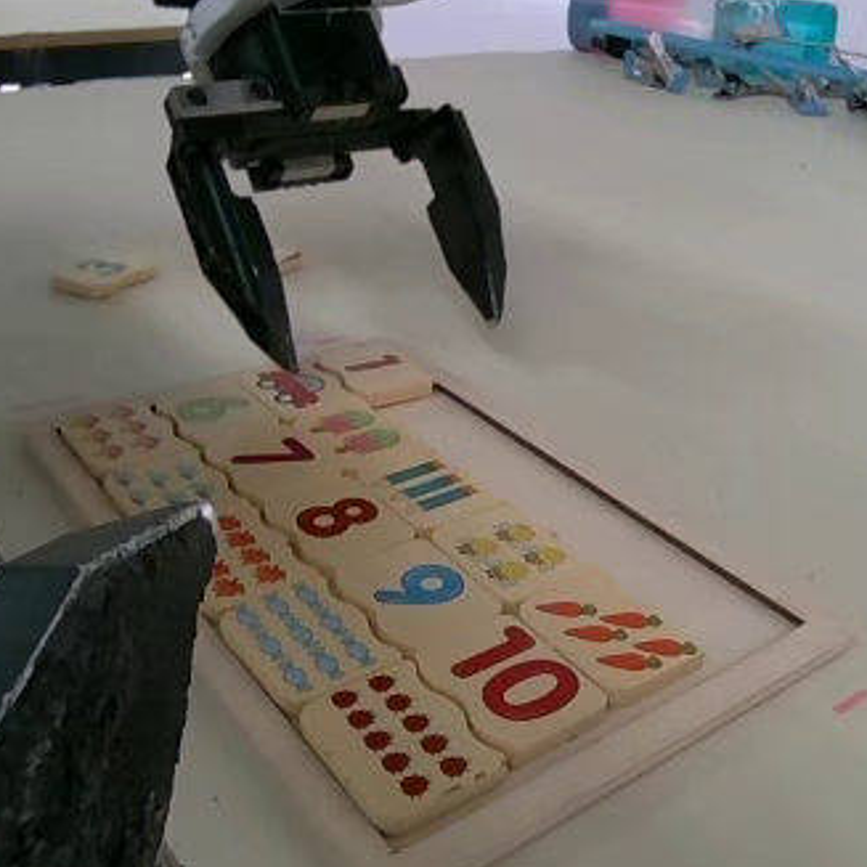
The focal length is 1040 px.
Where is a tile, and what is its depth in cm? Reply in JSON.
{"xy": [399, 743], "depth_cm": 20.5}
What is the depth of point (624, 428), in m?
0.334
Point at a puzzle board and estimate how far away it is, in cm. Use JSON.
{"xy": [433, 597], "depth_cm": 24.5}
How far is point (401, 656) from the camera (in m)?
0.227
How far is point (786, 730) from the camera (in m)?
0.220
